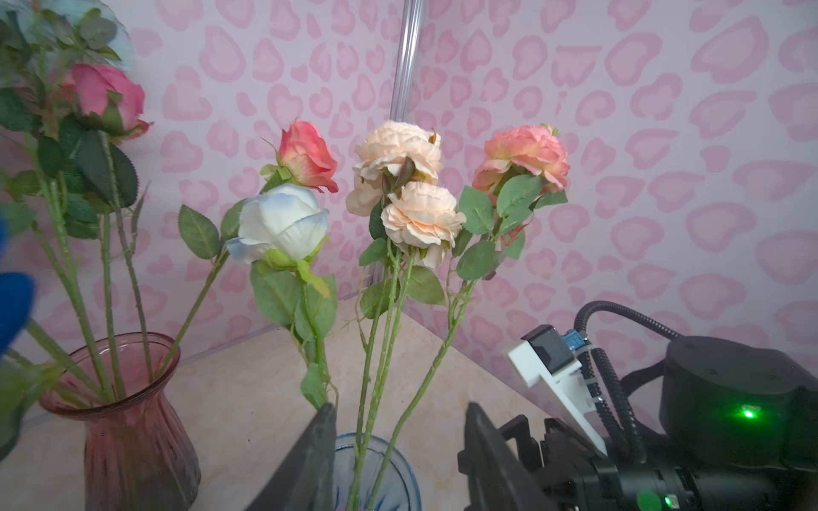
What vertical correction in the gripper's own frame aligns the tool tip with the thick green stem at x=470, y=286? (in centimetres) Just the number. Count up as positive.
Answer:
-4.8
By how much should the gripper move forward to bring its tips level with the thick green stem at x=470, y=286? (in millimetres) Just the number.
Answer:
150
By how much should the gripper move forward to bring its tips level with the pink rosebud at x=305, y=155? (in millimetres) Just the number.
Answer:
253
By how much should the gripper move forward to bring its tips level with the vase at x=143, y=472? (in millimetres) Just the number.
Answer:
115
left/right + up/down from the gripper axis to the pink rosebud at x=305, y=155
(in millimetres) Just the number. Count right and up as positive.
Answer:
[-94, 41]
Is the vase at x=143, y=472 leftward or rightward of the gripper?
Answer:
left
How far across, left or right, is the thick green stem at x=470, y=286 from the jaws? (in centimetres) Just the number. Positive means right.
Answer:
6.5
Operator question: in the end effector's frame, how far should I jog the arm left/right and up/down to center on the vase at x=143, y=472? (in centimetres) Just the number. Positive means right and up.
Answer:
[-26.7, -24.0]
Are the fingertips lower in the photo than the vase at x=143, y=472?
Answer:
no
